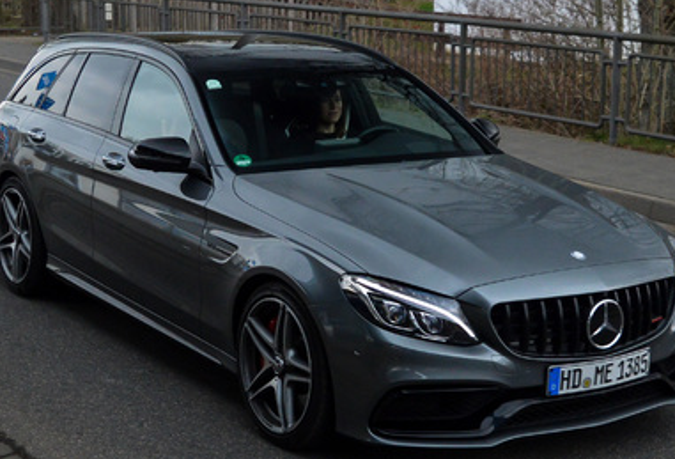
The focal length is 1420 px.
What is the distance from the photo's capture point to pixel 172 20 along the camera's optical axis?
68.0ft

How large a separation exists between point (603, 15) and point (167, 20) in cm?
722

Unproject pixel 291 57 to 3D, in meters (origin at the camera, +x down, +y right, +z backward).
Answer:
(-0.86, -0.23, -7.14)

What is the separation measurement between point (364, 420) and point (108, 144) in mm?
2536

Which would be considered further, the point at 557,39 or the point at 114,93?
the point at 557,39

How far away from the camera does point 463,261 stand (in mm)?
5460

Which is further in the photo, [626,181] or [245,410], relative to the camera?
[626,181]

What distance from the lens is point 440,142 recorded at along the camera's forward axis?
7078 mm

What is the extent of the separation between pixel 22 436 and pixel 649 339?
8.62ft

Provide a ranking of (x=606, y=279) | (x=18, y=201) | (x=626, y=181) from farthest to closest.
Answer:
(x=626, y=181) → (x=18, y=201) → (x=606, y=279)

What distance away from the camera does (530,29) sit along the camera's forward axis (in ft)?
46.6

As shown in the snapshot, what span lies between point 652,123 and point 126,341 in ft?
25.3

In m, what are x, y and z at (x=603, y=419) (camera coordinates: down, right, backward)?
(0.75, 1.05, -5.56)

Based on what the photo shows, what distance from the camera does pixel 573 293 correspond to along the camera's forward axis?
5.40m

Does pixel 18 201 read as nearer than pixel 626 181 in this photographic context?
Yes

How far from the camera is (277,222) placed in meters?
5.91

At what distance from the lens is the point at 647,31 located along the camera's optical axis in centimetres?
1543

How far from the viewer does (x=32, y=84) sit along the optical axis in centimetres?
851

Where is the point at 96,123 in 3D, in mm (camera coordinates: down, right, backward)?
(-554, -1255, -7537)

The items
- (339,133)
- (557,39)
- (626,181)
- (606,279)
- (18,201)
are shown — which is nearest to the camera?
(606,279)

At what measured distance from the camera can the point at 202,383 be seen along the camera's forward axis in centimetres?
676

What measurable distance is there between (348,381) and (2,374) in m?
2.21

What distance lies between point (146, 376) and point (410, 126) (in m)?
1.77
